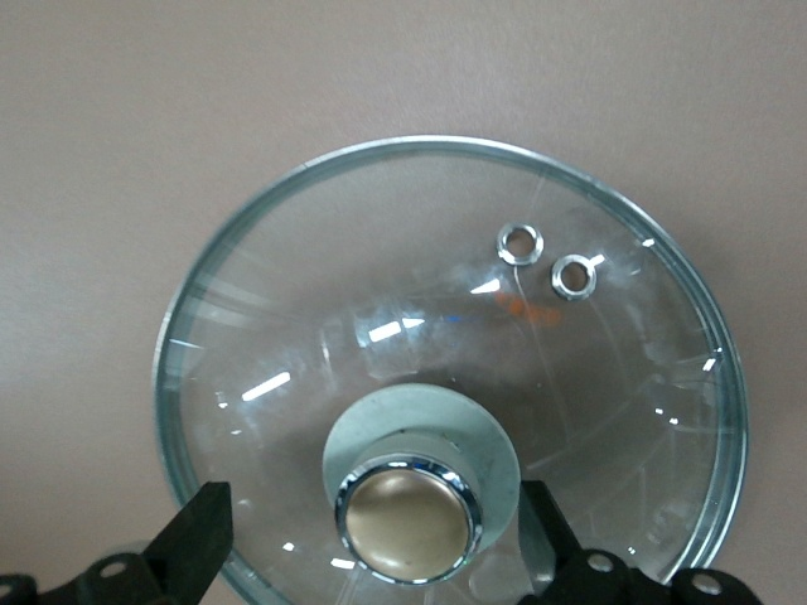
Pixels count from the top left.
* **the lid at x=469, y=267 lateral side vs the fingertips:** right
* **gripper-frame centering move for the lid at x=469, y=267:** 0.034 meters to the right / 0.075 meters up
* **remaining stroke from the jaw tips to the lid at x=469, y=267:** 0.030 meters
